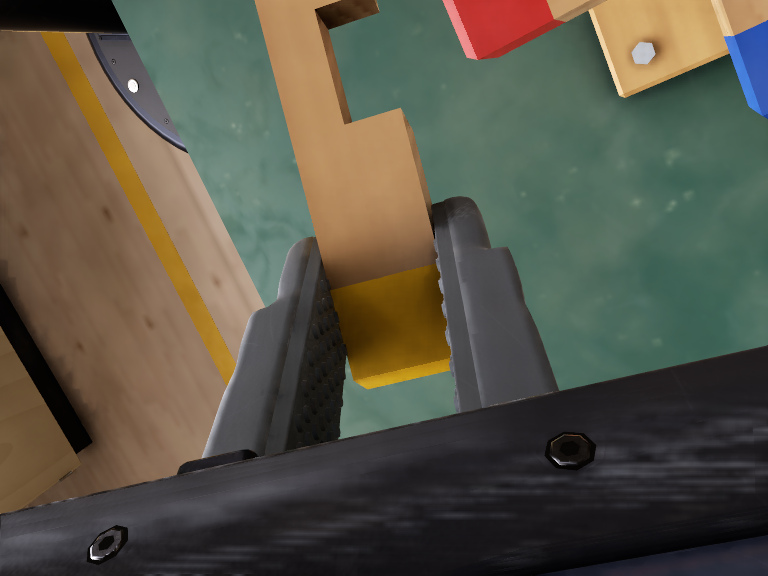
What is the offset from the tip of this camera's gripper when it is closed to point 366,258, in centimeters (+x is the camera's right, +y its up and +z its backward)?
(-0.5, -0.2, 1.7)

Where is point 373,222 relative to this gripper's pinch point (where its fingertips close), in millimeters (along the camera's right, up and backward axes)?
(-4, 6, 18)

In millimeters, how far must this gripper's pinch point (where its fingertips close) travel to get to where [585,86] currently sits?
198

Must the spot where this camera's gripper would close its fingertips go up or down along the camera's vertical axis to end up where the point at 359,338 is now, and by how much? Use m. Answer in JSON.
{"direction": "down", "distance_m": 0.020}

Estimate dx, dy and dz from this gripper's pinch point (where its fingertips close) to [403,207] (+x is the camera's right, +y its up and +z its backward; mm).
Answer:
(3, 9, 19)

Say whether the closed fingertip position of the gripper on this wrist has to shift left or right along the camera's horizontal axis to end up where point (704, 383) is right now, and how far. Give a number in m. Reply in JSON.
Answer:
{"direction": "right", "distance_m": 0.030}

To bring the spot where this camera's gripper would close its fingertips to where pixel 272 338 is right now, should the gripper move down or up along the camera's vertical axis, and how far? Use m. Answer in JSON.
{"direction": "down", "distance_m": 0.019}

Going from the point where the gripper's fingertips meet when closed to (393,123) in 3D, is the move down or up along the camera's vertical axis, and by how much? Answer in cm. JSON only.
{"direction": "up", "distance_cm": 2.7}

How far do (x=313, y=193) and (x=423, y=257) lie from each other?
29mm

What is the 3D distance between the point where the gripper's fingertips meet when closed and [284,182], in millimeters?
243

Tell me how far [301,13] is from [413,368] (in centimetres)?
8.3

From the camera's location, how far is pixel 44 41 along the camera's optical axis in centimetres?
138.0

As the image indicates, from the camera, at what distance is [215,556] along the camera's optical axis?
0.204 feet

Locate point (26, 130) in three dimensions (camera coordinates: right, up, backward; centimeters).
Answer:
(-85.9, 37.8, -149.0)

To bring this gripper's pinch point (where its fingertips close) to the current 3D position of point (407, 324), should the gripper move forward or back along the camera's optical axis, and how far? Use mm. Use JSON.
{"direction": "back", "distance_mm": 18}

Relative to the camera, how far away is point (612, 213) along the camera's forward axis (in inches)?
12.58

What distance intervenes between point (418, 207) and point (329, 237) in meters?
0.021

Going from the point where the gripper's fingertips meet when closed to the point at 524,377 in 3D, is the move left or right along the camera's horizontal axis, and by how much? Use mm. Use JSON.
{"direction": "right", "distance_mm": 19}

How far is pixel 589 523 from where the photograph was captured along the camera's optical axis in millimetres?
53

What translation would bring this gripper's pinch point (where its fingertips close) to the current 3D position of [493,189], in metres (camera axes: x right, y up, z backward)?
(0.058, 0.045, -0.182)
